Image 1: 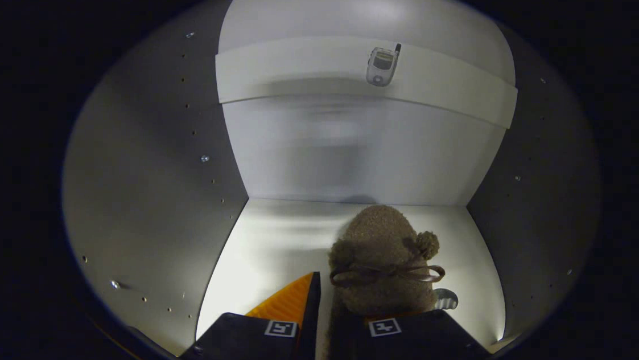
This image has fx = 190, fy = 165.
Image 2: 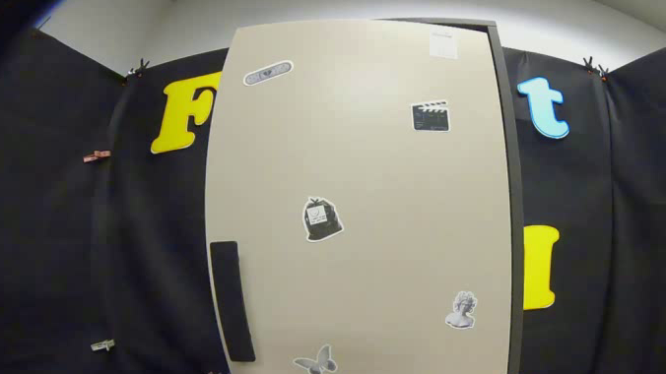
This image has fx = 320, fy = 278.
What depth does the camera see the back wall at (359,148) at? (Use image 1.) 0.20 m.
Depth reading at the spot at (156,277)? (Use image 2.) 0.91 m.
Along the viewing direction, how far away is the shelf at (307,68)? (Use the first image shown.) 0.15 m.
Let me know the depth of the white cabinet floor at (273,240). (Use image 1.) 0.20 m.
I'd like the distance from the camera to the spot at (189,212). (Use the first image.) 0.14 m.
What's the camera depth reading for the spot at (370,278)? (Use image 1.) 0.09 m.
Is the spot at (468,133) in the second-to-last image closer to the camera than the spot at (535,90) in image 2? Yes.
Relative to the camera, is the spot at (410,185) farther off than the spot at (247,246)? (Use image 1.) Yes.
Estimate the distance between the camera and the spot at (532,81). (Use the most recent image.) 0.92 m.
